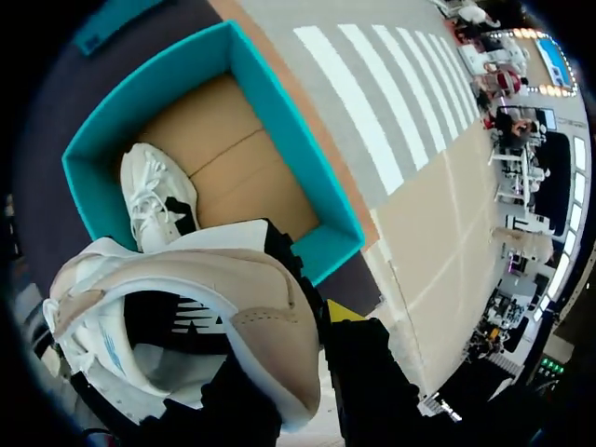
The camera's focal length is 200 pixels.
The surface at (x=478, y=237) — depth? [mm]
~2374 millimetres.
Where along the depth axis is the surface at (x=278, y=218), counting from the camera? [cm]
~35.1 centimetres.
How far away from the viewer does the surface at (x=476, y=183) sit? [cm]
~206.0 centimetres.
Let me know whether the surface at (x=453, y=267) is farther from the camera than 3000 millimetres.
No.
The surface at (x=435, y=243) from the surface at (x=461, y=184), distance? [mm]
~870 millimetres.
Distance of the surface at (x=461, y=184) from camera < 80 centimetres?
No.
